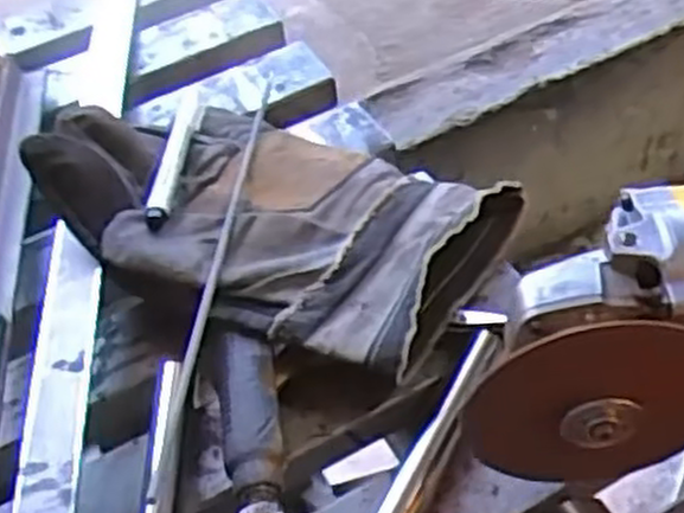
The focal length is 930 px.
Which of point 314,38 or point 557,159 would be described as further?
point 314,38

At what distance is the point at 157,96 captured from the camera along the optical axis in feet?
1.935

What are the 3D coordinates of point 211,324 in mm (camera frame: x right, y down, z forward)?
(-61, 31, 433)

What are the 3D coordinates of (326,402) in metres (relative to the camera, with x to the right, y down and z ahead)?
(-0.007, 0.068, 0.435)

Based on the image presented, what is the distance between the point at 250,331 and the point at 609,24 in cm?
116.9

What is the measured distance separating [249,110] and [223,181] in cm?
8.9

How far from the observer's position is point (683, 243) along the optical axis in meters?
0.337

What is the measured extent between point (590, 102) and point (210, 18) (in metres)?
0.890

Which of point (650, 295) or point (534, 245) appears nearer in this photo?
point (650, 295)

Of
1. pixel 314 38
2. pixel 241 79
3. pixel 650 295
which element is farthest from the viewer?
pixel 314 38

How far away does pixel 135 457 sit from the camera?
42.1 centimetres

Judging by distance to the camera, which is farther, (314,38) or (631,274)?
(314,38)

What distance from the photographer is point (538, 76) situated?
4.454ft

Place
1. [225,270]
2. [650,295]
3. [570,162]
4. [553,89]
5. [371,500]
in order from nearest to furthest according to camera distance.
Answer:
[650,295]
[371,500]
[225,270]
[553,89]
[570,162]

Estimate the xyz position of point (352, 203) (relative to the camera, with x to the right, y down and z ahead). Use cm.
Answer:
(0.5, -2.7, 47.9)

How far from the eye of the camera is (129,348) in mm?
463

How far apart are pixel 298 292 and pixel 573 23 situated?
3.757 feet

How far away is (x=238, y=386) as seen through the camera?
1.351 feet

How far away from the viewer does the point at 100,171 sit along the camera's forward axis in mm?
479

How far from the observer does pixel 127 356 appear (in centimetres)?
46.0

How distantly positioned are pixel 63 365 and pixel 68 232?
78mm

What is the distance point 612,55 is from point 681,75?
0.572ft

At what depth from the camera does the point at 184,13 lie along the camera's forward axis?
25.56 inches
